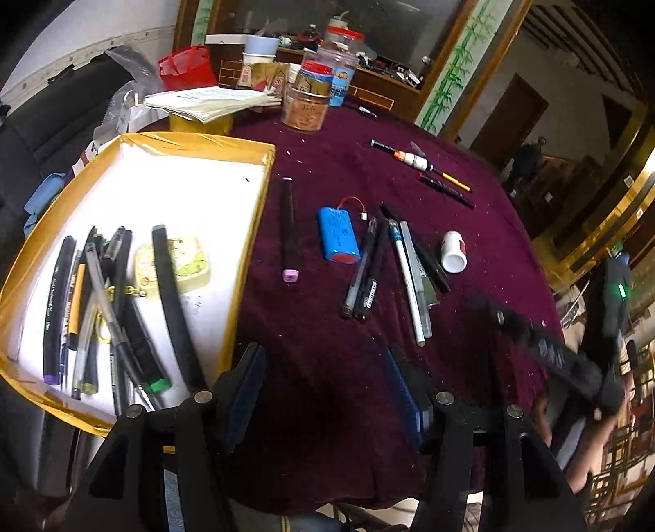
closest to cam between the spot at pixel (218, 390) and the pink-capped marker located at (287, 228)?
A: the spot at pixel (218, 390)
B: the pink-capped marker located at (287, 228)
A
Depth to the blue battery pack located at (339, 240), please.
A: 20.8 inches
B: 9.8 inches
B
In this image, which is closer: the white bottle located at (453, 252) or the maroon tablecloth located at (327, 409)?
A: the white bottle
B: the maroon tablecloth
B
I'm checking: the spot at pixel (351, 272) further than 5.1 inches from the camera?
A: Yes
B: No
A
